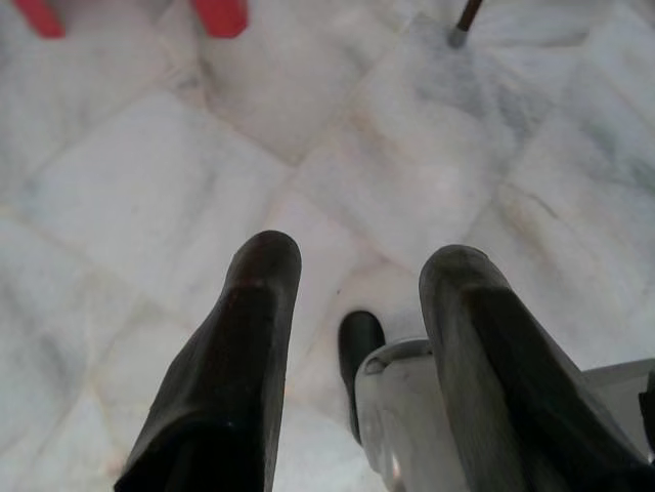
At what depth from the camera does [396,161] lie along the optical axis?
652 millimetres

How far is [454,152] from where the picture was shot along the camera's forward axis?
65.9 cm

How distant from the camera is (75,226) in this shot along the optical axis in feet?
2.043

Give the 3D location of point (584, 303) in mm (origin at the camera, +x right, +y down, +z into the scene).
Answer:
(404, 95, 644)

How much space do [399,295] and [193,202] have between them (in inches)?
13.52

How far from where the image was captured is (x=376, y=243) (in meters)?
0.635

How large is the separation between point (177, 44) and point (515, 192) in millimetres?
588

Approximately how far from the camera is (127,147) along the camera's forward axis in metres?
0.637

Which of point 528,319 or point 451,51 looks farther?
point 451,51

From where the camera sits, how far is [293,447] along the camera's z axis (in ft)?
1.960

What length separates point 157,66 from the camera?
0.653 metres

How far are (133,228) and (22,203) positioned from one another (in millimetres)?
174

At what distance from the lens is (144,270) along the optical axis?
2.025ft

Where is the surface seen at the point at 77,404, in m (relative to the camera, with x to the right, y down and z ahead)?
(-0.363, 0.233, 0.595)

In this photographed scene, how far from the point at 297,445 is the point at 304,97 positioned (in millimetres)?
527

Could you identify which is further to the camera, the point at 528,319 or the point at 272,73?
the point at 272,73

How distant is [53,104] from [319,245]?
0.470 m

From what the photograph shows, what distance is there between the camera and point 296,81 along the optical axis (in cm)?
65.8

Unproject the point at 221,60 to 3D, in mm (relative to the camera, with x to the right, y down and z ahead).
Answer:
(-169, -290, 656)

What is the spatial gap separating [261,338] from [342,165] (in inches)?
23.55
